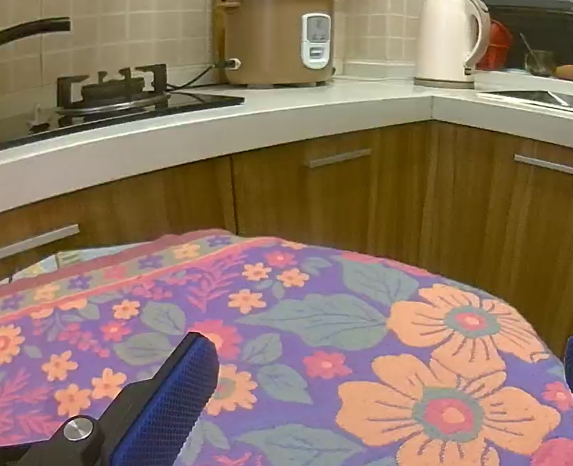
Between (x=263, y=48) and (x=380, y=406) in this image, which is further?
(x=263, y=48)

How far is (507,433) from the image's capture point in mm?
197

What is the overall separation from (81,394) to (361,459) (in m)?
0.18

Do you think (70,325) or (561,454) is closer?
(561,454)

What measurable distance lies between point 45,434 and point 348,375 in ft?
0.65

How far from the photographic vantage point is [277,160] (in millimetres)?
635

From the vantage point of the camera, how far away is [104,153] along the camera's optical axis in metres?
0.46

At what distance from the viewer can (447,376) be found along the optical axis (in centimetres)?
24.8

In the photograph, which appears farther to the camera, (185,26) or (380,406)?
(185,26)

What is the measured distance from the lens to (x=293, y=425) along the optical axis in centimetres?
22.9

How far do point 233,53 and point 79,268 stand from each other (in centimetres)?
67.3

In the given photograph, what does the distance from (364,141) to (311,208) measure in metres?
0.15

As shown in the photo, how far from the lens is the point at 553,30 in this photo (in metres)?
1.05

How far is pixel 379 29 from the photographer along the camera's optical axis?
1226 mm

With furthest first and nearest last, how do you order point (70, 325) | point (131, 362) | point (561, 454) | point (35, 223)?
point (35, 223), point (70, 325), point (131, 362), point (561, 454)

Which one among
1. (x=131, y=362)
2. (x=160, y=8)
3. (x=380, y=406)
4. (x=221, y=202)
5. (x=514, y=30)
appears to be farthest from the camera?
(x=514, y=30)

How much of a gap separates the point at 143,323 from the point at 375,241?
1.937 feet

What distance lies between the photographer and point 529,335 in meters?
0.27

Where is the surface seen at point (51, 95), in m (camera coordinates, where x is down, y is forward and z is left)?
(-0.300, 0.880, 0.565)

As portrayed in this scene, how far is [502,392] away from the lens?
22.5 centimetres

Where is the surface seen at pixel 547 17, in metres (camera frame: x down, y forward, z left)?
(-0.672, 1.048, -0.767)

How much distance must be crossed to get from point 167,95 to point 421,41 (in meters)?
0.63

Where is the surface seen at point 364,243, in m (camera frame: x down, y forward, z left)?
(0.020, 0.819, -0.146)
